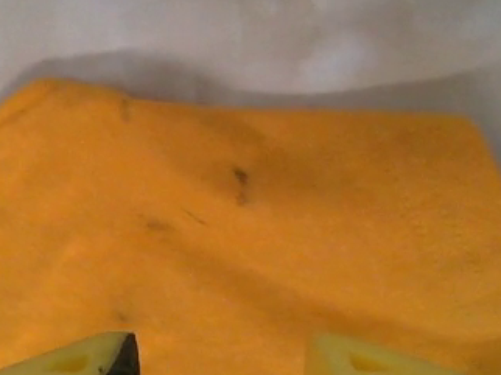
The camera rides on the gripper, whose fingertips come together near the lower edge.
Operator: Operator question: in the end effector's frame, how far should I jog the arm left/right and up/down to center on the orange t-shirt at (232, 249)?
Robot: 0.4 cm right; 2.9 cm down
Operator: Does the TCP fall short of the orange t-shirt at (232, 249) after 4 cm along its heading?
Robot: yes
